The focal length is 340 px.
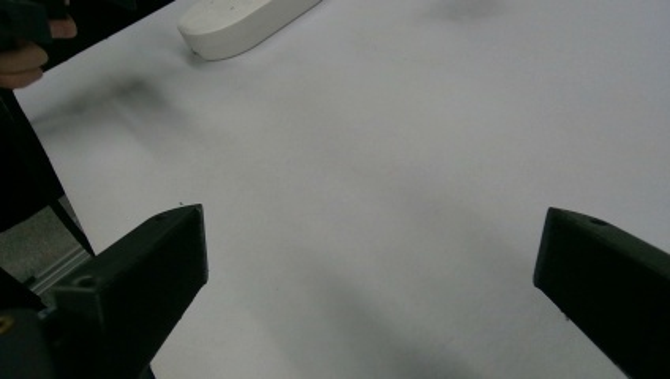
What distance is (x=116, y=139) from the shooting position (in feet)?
1.02

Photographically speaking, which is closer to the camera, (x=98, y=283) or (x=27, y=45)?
(x=98, y=283)

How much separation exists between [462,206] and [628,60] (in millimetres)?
140

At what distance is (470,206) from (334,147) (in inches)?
3.71

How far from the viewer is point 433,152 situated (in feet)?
0.66

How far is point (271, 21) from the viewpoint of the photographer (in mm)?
341

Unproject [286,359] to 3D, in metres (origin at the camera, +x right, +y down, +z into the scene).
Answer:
(-0.022, 0.078, 0.156)

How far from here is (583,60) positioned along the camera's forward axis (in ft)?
0.69

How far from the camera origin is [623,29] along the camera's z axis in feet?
0.71

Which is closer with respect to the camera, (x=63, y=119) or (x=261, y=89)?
(x=261, y=89)

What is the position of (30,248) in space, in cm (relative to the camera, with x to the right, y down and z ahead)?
(-114.0, 22.4, 128.1)

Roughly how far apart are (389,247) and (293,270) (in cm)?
5.2

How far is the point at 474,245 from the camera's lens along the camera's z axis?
0.16 metres

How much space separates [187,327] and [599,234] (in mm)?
182

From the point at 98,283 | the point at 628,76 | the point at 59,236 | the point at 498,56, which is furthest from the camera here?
the point at 59,236

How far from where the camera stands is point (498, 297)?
0.481 feet

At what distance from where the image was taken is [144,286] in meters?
0.07
